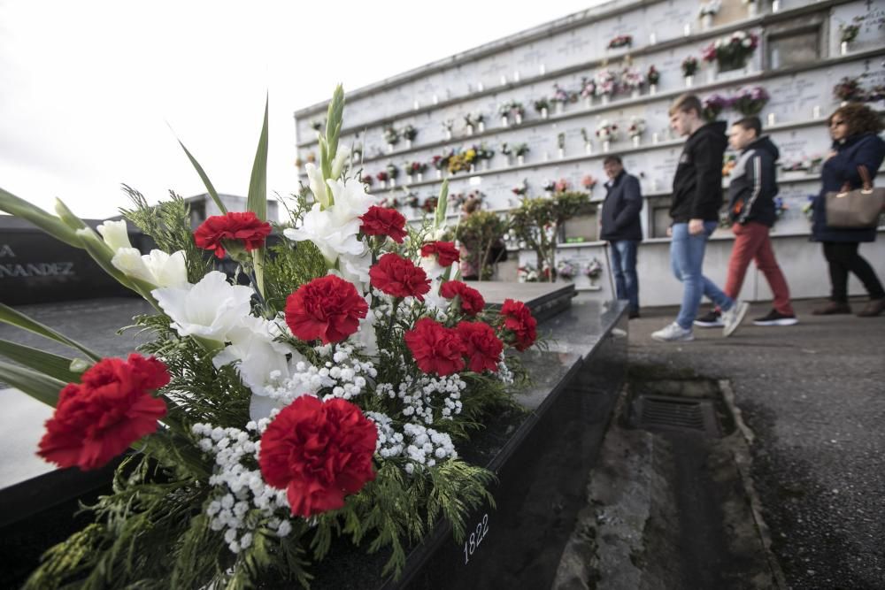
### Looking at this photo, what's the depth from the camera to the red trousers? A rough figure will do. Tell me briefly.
Around 3.8 m.

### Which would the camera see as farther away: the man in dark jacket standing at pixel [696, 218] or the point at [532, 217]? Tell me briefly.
It would be the point at [532, 217].

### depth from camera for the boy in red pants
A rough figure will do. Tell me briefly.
Approximately 3.6 m.

